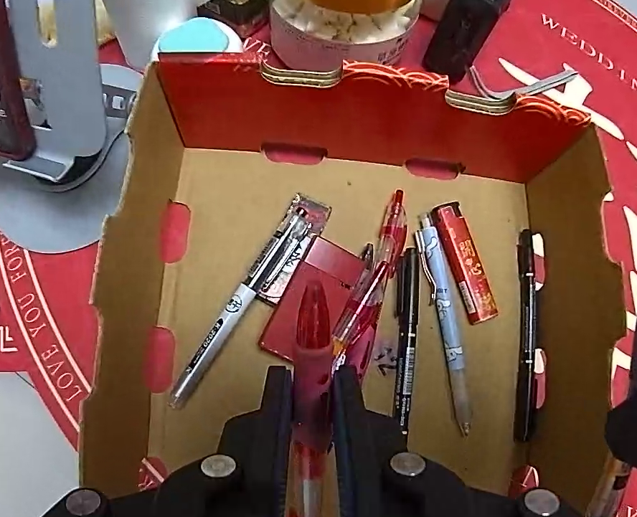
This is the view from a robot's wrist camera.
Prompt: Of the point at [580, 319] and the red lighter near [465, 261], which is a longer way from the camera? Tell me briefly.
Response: The red lighter near [465, 261], by depth.

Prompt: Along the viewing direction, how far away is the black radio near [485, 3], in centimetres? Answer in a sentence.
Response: Its depth is about 22.5 cm.

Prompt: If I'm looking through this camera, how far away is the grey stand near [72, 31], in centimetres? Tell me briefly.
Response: Roughly 13.7 cm from the viewpoint.

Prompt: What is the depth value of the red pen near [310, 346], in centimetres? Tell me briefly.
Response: Roughly 11.2 cm.

